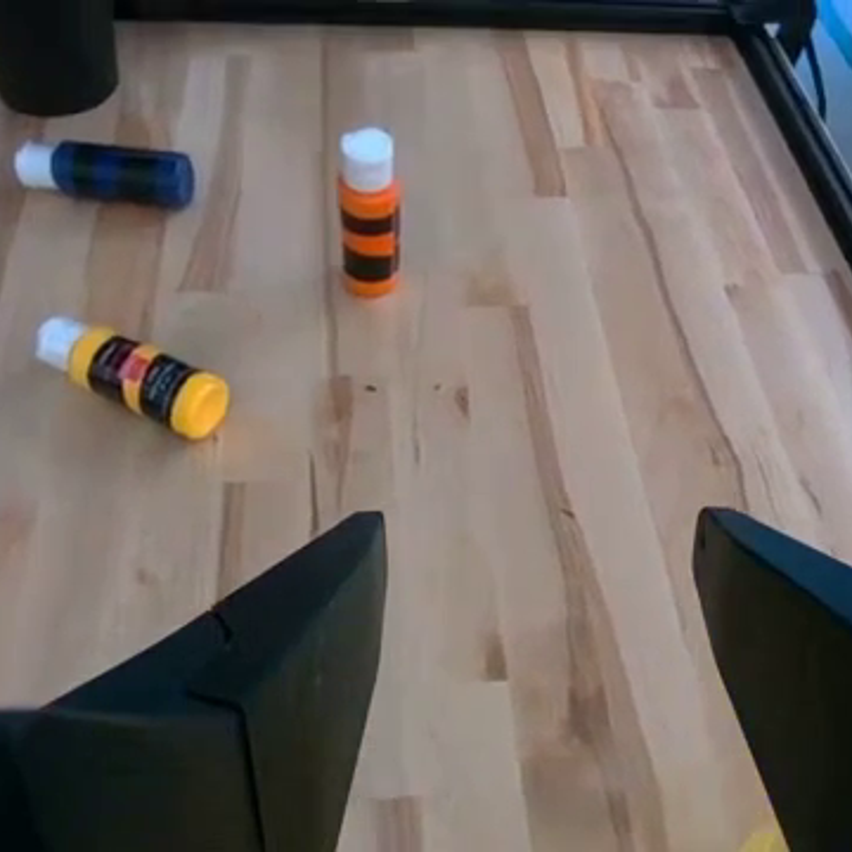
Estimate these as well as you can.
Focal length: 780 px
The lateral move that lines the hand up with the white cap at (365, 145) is 7.4 centimeters left.
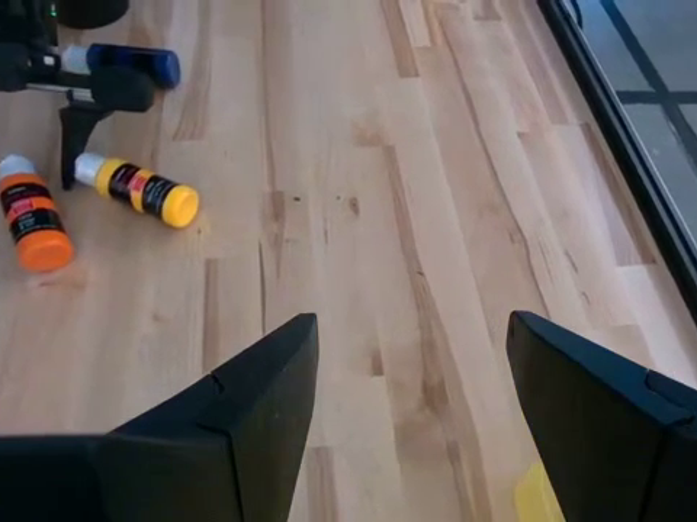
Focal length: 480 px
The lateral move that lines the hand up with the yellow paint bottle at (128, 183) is 21.1 centimeters left.
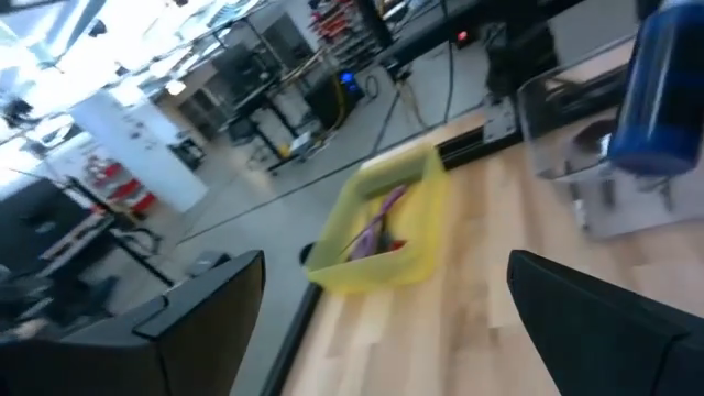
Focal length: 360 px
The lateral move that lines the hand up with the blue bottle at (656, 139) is 12.1 centimeters right.
